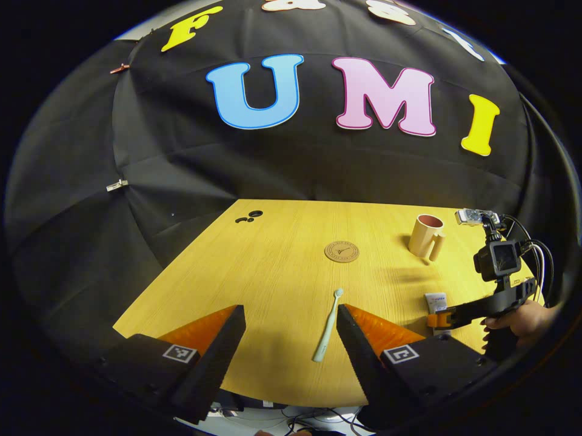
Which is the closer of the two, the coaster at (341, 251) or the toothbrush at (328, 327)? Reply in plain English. Out of the coaster at (341, 251) and the toothbrush at (328, 327), closest to the camera is the toothbrush.
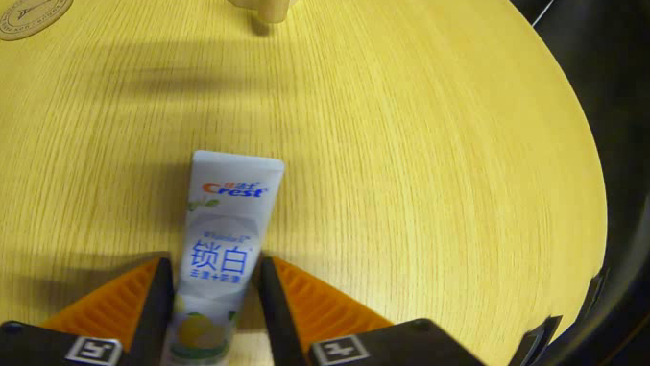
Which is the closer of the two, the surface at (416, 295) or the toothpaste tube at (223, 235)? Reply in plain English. Out of the surface at (416, 295) and the toothpaste tube at (223, 235), closest to the camera is the toothpaste tube at (223, 235).
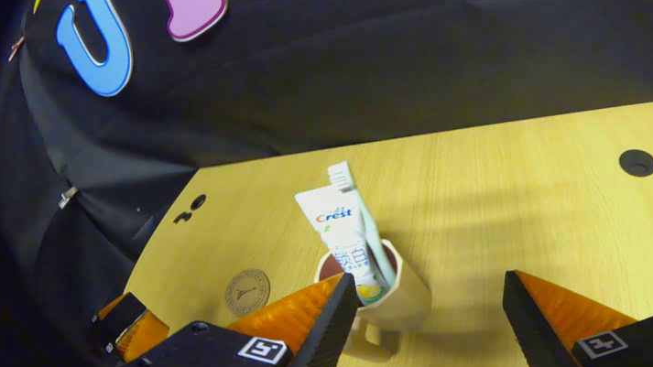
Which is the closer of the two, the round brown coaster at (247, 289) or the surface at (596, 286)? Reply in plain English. Out of the round brown coaster at (247, 289) and the surface at (596, 286), closest to the camera is the surface at (596, 286).
